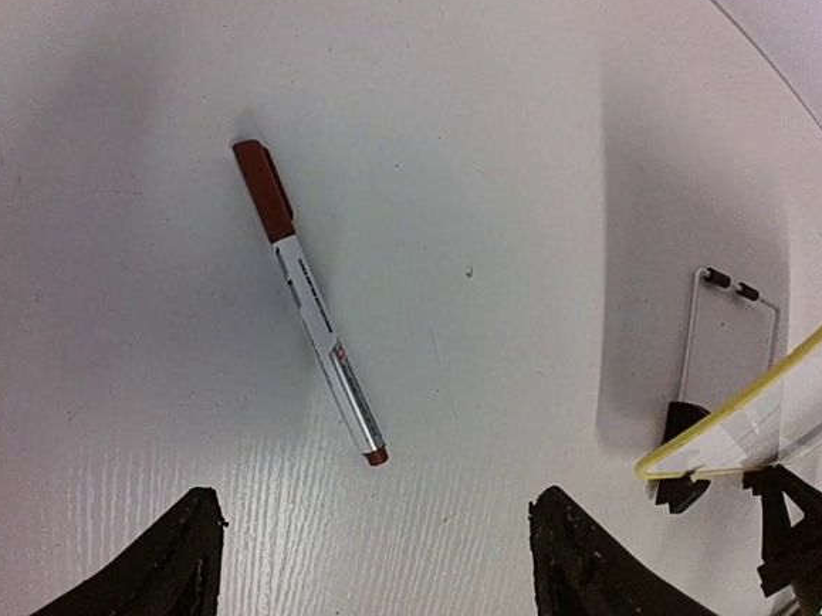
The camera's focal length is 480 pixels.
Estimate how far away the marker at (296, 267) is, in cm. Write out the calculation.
Physical size: about 14.5 cm
Endpoints: (246, 140), (376, 465)
Size in the image = sqrt((376 - 246)^2 + (465 - 140)^2) = 350 px
Depth = focal length * physical size / size in the image = 480 * 14.5 / 350 = 19.9 cm
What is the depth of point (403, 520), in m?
0.20
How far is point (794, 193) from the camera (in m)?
0.41
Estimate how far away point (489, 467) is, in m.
0.22
